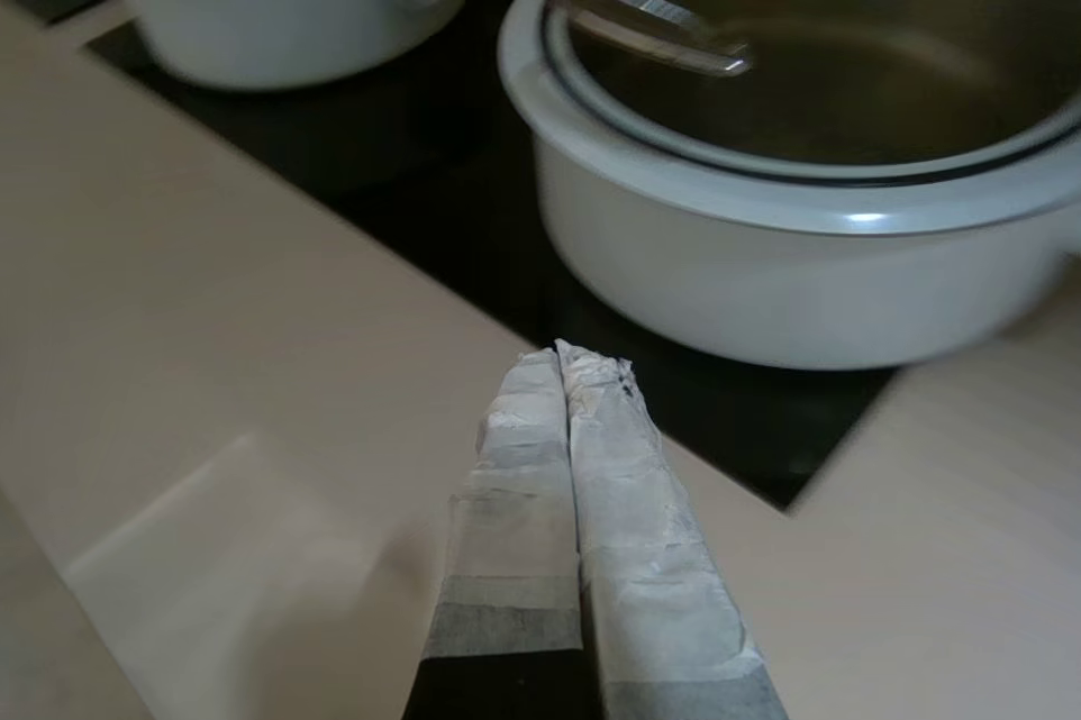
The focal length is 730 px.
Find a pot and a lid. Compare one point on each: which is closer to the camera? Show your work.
Pot: at (228, 43), depth ≈ 58.1 cm
Lid: at (898, 91), depth ≈ 48.4 cm
Compare the depths: 48.4 < 58.1
Closer: lid
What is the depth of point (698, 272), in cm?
35.2
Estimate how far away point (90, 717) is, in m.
0.326
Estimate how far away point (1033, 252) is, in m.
0.323
